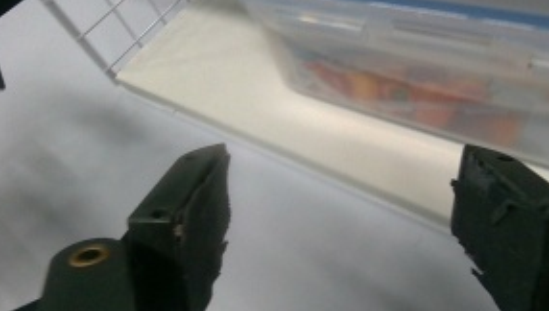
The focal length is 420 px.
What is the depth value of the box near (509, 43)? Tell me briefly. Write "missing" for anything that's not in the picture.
Roughly 0.110 meters from the viewpoint.
